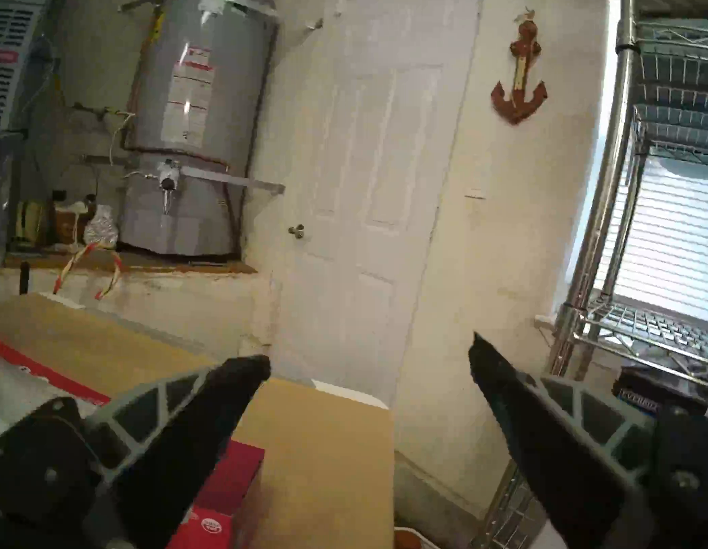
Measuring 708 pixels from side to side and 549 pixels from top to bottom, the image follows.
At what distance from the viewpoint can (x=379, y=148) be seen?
1.29 m

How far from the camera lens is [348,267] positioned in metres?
1.40

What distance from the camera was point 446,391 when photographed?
3.370ft

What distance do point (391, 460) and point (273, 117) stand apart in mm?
1835

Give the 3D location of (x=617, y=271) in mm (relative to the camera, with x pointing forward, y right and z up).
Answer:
(643, 574, 6)

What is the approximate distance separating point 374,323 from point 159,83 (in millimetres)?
1485

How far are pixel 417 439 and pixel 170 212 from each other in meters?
1.45

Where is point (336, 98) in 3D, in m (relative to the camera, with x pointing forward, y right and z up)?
(1.468, -0.083, 0.810)

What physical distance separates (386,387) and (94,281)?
4.083 ft

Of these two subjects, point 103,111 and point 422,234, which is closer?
point 422,234

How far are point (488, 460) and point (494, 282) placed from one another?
0.53 metres

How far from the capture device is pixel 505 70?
0.90 meters

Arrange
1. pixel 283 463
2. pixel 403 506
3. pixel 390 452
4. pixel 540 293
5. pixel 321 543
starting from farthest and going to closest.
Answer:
pixel 403 506 > pixel 540 293 > pixel 390 452 > pixel 283 463 > pixel 321 543

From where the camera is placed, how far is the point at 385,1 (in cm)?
127.7

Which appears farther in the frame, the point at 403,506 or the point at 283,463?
the point at 403,506

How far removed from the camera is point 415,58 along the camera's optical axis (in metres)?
1.17

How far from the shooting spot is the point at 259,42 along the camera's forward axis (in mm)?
1623

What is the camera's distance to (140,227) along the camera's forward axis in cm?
150.0

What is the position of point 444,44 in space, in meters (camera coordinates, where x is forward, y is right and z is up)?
(1.081, 0.320, 0.825)

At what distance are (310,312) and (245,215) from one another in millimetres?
787

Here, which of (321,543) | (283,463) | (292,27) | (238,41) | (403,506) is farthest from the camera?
(292,27)

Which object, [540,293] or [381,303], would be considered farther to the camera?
[381,303]

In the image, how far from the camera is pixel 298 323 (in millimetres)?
1624
